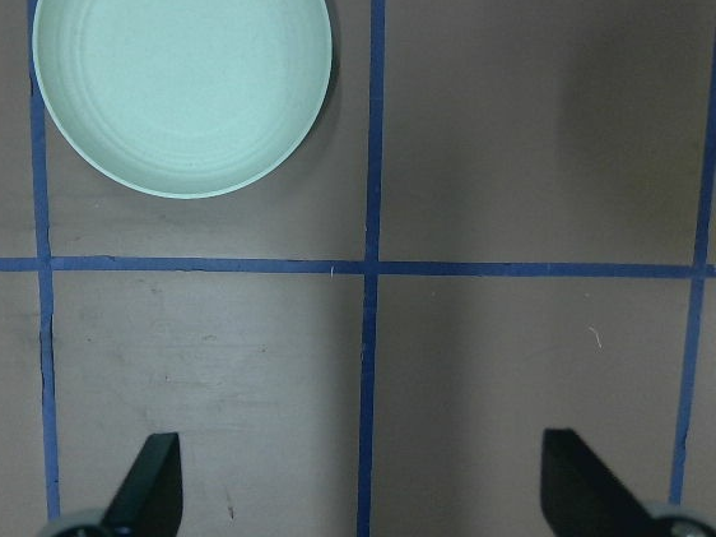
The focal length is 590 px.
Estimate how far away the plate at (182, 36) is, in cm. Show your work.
Real size ≈ 19.9 cm
Edge pixels: (35, 61), (330, 61)
Size in pixels = 330 - 35 = 295 px
Distance = focal length · real size / size in pixels = 590 · 19.9 / 295 = 39.8 cm
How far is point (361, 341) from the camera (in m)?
0.445
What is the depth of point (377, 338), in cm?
44.5
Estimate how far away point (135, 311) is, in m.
0.443
